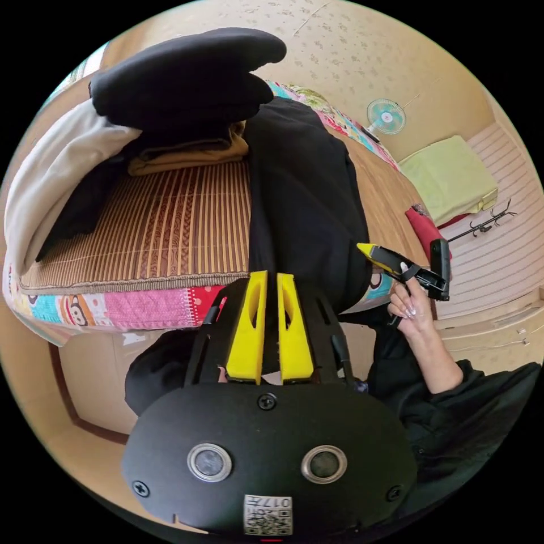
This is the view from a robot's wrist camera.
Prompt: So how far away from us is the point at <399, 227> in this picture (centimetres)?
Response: 49.5 cm

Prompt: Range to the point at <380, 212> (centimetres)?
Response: 46.2 cm

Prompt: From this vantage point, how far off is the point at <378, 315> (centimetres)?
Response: 56.7 cm

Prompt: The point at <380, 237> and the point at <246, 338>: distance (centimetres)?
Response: 48.2 cm

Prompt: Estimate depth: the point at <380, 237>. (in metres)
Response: 0.400 m

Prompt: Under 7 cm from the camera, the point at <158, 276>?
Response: no

